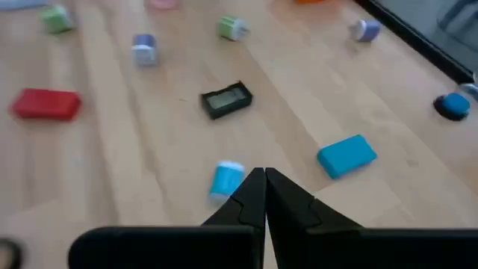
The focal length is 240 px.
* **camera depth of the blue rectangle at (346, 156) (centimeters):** 27.8
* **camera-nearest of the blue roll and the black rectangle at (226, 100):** blue roll
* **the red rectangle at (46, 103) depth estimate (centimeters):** 27.7
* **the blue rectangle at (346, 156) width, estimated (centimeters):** 3.7
